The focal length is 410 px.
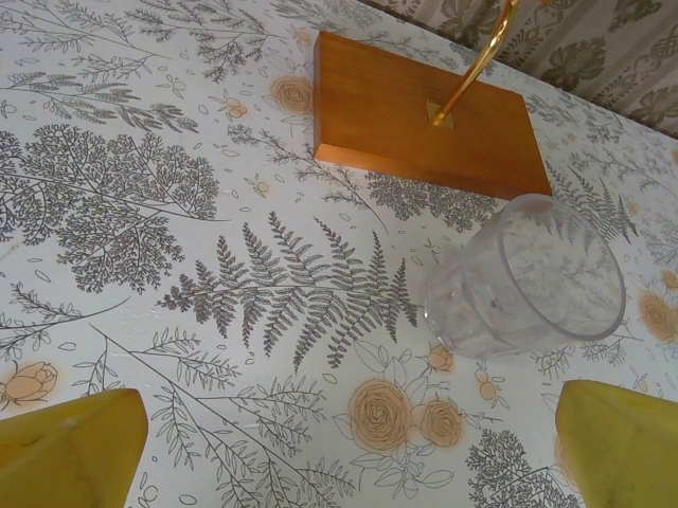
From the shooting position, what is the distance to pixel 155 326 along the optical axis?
214mm

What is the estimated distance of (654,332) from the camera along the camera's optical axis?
13.92 inches

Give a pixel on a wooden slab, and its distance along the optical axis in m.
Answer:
(424, 118), 0.336 m

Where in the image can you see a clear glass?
[524,279]

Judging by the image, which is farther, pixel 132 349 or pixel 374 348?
pixel 374 348

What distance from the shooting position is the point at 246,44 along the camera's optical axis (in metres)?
0.323

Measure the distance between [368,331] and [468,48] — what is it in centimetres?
36.5

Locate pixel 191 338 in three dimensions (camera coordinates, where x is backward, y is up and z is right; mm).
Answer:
(-218, -44, -80)

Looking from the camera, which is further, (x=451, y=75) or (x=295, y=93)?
(x=451, y=75)

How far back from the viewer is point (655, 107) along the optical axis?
508 millimetres

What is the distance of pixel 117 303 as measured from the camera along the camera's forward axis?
21.2cm

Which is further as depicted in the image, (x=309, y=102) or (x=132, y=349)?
(x=309, y=102)

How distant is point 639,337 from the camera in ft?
1.131

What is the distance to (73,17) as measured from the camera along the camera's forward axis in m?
0.276

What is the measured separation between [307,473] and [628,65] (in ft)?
1.752

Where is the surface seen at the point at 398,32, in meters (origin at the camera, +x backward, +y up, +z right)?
(-0.406, 0.221, 0.056)

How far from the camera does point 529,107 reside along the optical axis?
0.436 m

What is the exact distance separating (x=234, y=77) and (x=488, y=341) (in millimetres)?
253

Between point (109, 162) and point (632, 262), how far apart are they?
441mm
